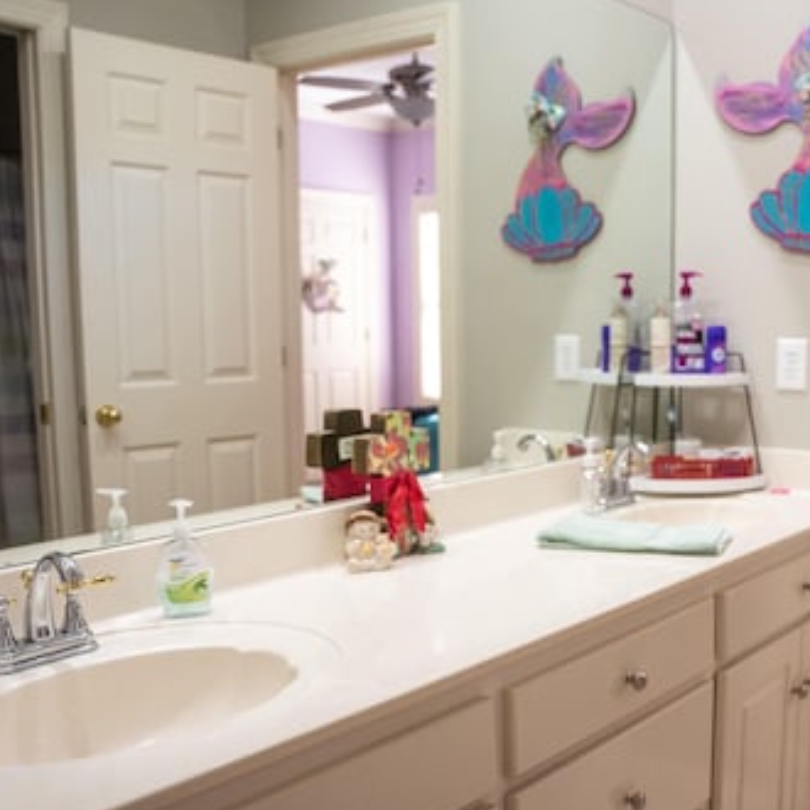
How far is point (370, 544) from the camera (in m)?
1.89
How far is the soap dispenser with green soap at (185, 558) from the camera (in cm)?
159.5
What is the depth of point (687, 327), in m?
2.74
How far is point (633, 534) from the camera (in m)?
2.07
